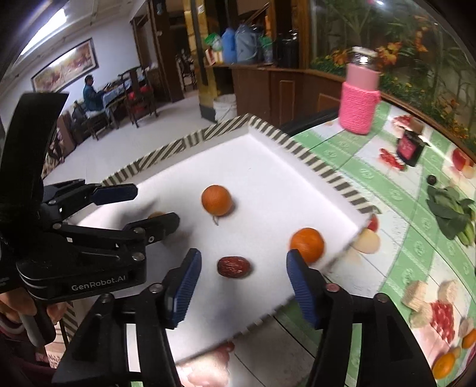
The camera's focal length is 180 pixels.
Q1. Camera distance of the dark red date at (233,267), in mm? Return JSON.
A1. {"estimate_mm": 145}

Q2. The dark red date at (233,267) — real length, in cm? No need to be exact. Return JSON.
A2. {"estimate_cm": 3}

